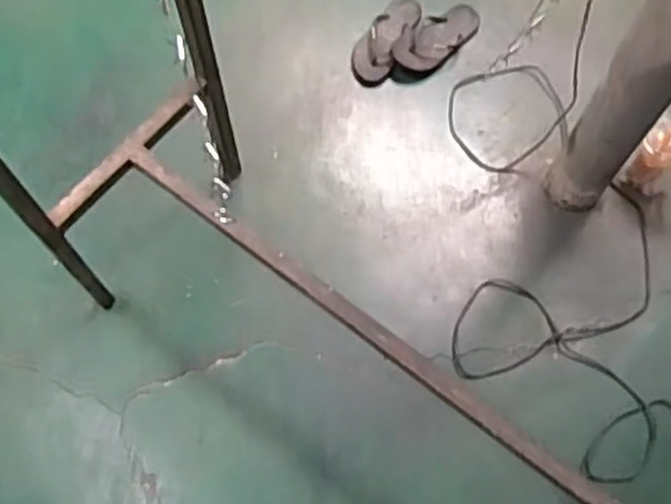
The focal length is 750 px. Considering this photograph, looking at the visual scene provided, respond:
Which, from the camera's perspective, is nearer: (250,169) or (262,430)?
(262,430)

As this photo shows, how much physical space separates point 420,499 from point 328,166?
0.711 m

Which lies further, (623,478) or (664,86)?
(623,478)

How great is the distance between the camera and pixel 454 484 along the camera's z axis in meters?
1.367

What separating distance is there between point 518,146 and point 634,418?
0.616 metres

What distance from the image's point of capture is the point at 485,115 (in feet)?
5.505

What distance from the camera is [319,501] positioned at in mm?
1363

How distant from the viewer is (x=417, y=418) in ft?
4.636

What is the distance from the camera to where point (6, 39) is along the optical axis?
173.6 cm

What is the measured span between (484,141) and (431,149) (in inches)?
4.82

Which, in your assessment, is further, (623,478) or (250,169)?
(250,169)

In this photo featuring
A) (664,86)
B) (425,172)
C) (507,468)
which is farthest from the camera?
(425,172)

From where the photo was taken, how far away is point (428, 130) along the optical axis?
1.652 m

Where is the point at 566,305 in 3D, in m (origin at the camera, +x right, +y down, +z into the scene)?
(0.466, 0.110, 1.504)

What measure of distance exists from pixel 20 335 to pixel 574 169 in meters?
1.193

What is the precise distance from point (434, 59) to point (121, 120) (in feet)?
2.520

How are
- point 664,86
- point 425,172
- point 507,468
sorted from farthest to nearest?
point 425,172
point 507,468
point 664,86

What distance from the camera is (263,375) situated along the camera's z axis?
1.474 m

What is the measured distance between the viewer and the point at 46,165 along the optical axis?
1.721 metres

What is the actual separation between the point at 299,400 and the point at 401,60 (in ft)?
2.575

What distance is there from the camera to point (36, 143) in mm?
1714

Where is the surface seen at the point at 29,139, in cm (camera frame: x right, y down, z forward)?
(-68.2, -24.8, 170.5)

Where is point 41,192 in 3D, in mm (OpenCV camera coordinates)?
(-658, -132, 1707)
